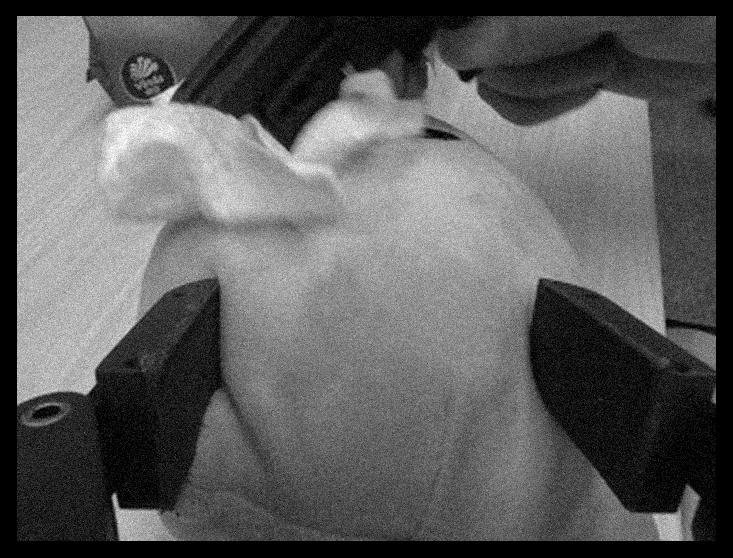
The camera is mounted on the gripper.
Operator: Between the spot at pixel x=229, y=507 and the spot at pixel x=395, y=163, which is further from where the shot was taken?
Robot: the spot at pixel x=395, y=163
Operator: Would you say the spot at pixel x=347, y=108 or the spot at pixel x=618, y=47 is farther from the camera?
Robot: the spot at pixel x=618, y=47
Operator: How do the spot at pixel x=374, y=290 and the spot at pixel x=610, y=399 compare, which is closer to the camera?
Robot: the spot at pixel x=610, y=399
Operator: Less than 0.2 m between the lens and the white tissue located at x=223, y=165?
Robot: yes
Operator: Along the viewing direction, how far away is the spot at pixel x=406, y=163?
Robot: 0.111 m
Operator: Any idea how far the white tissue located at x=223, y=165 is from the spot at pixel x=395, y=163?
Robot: 0.039 m
